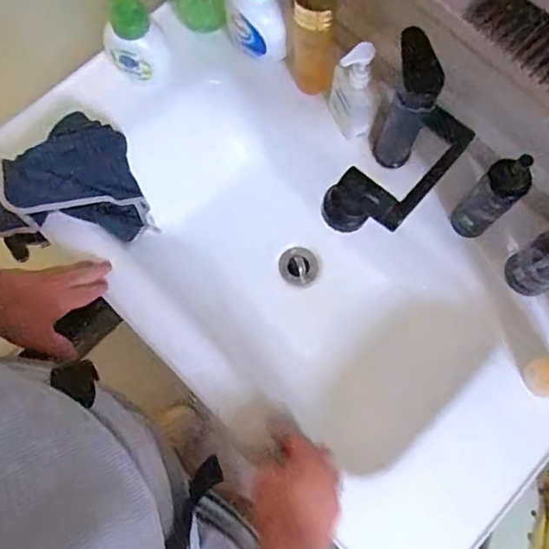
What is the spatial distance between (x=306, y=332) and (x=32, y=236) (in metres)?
0.426

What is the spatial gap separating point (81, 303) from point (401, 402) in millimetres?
481

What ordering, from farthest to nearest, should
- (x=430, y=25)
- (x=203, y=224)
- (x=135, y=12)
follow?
1. (x=203, y=224)
2. (x=135, y=12)
3. (x=430, y=25)

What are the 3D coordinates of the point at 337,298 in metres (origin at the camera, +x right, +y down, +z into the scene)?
(0.098, 0.037, 0.882)

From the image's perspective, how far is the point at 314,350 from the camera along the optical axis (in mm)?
893

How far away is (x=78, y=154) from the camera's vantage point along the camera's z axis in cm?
70.9

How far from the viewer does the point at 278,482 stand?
1.942 ft

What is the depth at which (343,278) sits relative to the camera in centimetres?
87.4

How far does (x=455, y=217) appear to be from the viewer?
2.383 ft

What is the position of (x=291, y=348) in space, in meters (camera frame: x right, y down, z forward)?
(0.027, 0.118, 0.898)

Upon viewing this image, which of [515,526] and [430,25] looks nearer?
[430,25]

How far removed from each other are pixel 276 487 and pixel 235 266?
38.4 cm

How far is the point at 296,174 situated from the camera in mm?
846

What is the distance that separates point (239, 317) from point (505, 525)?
19.18 inches

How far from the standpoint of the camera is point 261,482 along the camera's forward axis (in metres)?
0.596

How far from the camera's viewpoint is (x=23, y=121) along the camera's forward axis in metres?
0.761

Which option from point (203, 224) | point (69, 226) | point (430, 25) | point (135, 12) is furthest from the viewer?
point (203, 224)

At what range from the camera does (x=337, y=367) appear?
0.882 m

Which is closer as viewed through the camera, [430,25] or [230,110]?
[430,25]

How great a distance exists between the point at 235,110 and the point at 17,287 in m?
0.393

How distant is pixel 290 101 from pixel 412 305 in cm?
35.1

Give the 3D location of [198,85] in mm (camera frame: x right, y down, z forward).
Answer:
(-108, -267, 793)

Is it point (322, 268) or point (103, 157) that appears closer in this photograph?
point (103, 157)
